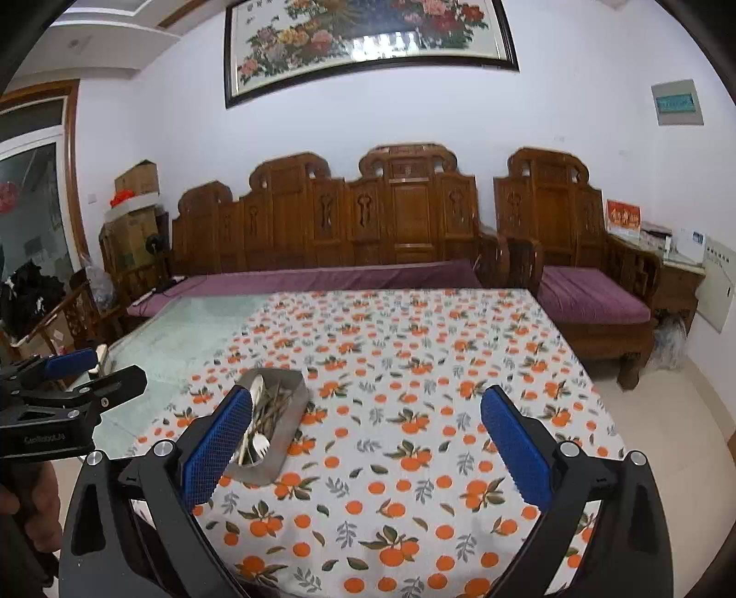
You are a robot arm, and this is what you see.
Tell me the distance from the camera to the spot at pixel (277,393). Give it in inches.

about 19.0 in

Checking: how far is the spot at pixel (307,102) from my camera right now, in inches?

about 51.1 in

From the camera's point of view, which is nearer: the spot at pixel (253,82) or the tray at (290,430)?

the tray at (290,430)

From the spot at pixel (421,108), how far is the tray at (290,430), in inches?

about 61.3 in

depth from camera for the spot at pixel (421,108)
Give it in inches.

about 47.7 in

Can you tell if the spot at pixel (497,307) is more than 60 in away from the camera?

no

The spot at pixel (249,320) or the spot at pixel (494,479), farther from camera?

the spot at pixel (249,320)

